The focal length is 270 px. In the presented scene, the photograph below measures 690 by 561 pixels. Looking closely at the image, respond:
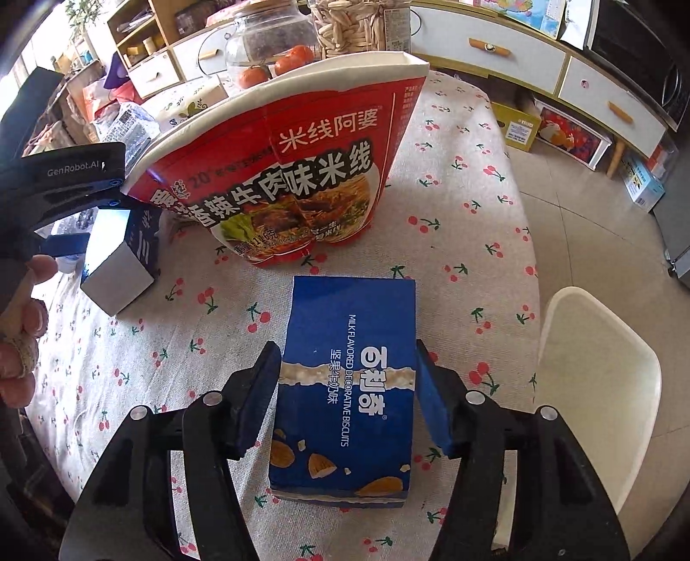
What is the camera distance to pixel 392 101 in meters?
0.081

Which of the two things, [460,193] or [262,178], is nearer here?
[262,178]

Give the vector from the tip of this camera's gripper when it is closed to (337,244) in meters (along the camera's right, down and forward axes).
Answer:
(-0.005, -0.057, 0.016)

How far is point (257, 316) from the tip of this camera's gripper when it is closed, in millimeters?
50

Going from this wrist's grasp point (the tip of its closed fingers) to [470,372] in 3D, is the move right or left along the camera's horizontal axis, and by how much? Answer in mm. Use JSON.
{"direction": "right", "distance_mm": 60}

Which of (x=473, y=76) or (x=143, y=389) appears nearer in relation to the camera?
(x=143, y=389)

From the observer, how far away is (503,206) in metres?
0.155

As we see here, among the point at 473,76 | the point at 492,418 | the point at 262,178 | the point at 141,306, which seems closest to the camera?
the point at 492,418

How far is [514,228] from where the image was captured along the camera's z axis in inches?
5.79

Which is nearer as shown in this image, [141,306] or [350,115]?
[350,115]

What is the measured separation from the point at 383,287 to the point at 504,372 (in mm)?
77

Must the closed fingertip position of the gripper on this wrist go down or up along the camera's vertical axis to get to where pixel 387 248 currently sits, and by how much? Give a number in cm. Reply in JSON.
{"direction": "up", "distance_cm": 5.4}

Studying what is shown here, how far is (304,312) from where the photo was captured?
115mm

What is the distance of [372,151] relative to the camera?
0.099 metres

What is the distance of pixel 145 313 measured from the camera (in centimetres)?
14.0

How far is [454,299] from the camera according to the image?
0.129 meters

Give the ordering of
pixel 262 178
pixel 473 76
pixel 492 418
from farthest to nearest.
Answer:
1. pixel 473 76
2. pixel 262 178
3. pixel 492 418

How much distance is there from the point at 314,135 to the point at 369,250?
0.073 m

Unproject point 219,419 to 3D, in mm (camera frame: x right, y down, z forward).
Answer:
(-38, 41, 66)

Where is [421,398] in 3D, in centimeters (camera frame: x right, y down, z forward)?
(3.0, 4.5, 9.4)

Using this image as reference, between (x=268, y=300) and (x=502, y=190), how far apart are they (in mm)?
174

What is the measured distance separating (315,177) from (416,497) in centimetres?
14.7

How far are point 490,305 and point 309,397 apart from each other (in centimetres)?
10.1

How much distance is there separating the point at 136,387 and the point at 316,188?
0.515ft

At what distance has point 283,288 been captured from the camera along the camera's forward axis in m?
0.137

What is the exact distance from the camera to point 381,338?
10.6cm

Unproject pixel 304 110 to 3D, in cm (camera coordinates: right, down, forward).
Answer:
(-1.3, -5.4, 7.1)
